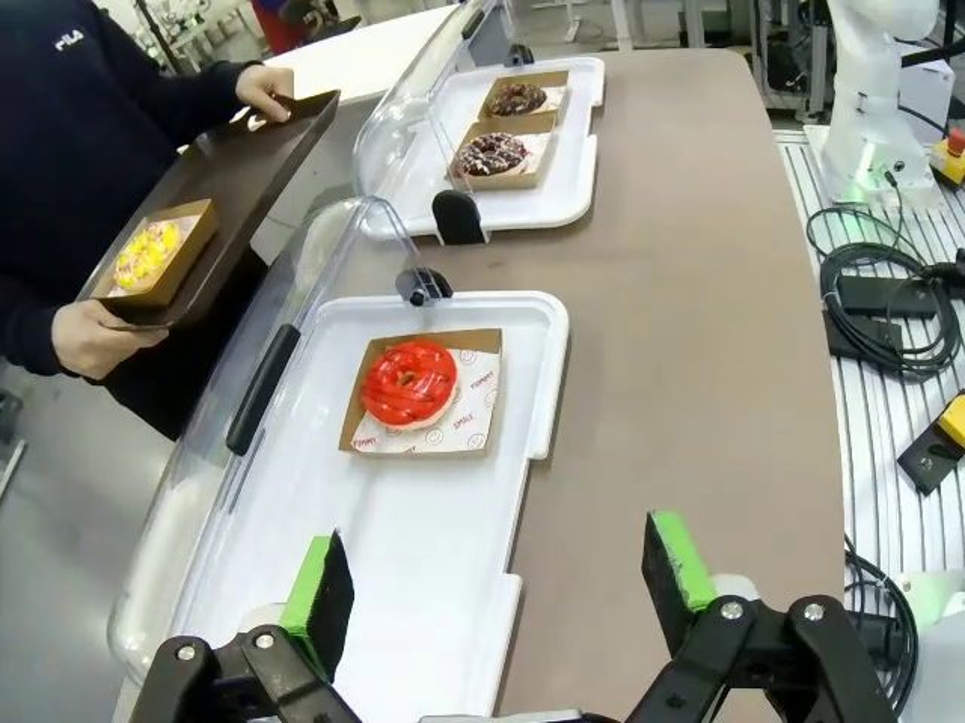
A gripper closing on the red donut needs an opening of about 8.7 cm.
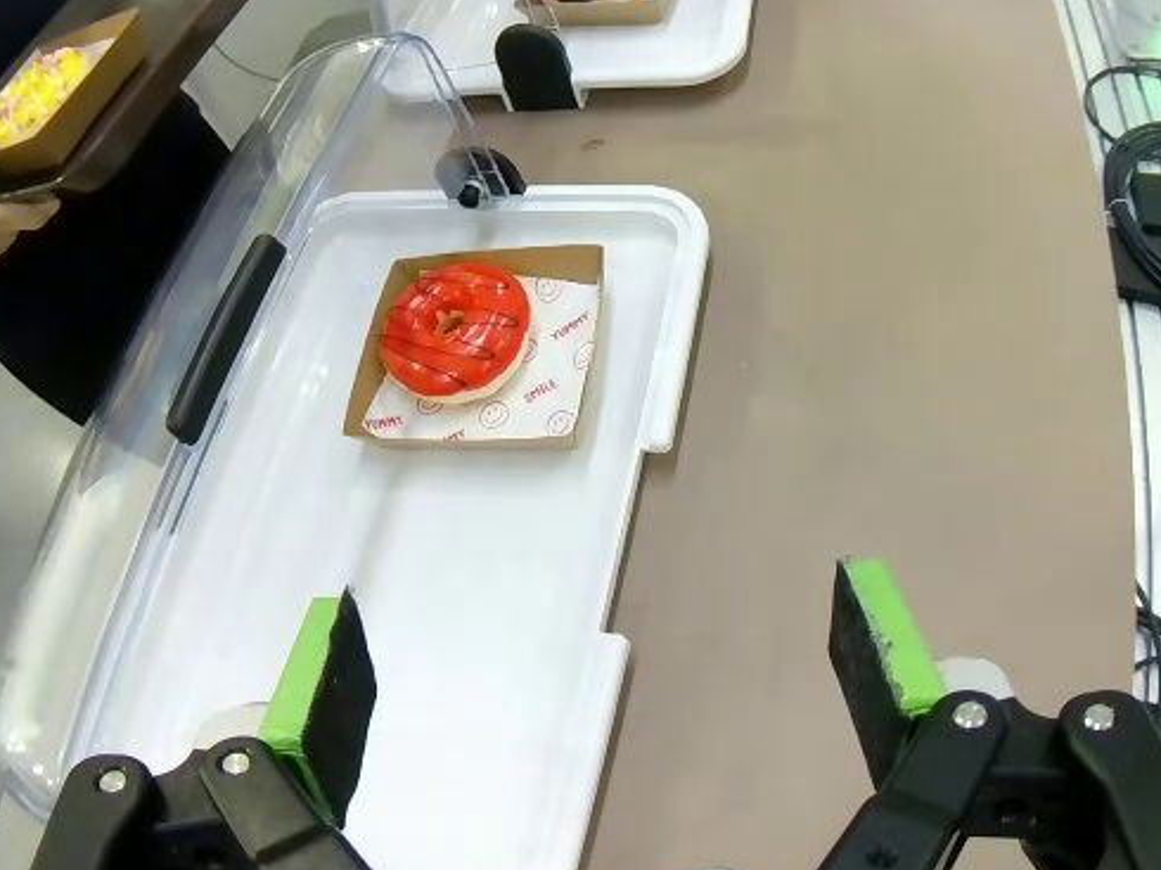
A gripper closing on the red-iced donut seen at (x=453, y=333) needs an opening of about 8.4 cm.
